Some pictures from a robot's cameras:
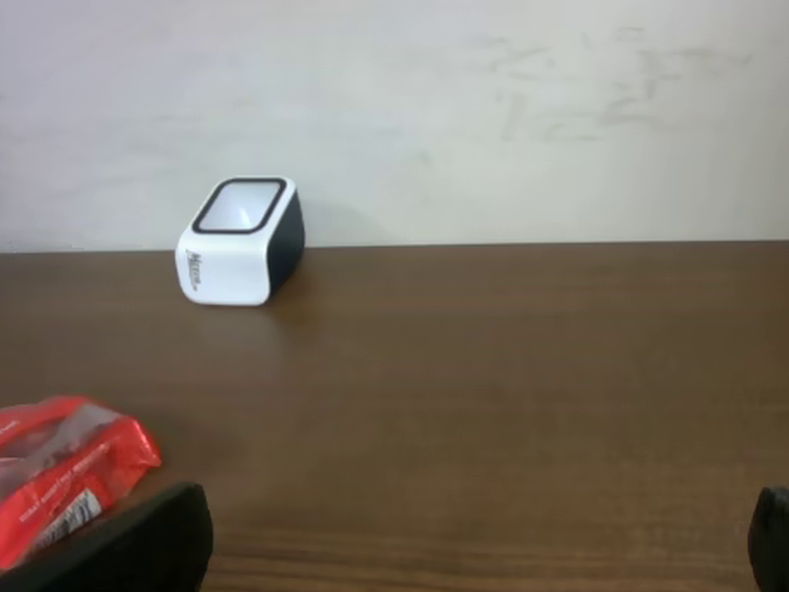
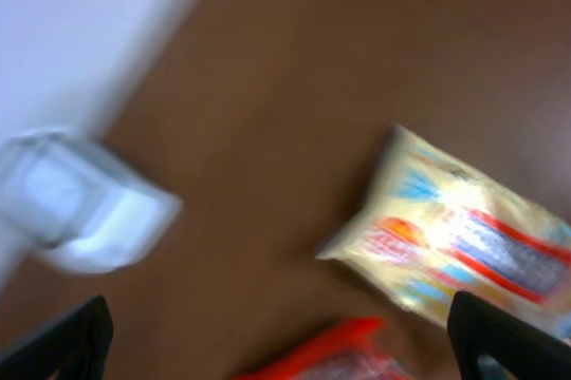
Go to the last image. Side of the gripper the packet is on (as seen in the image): right
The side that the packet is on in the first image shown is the left.
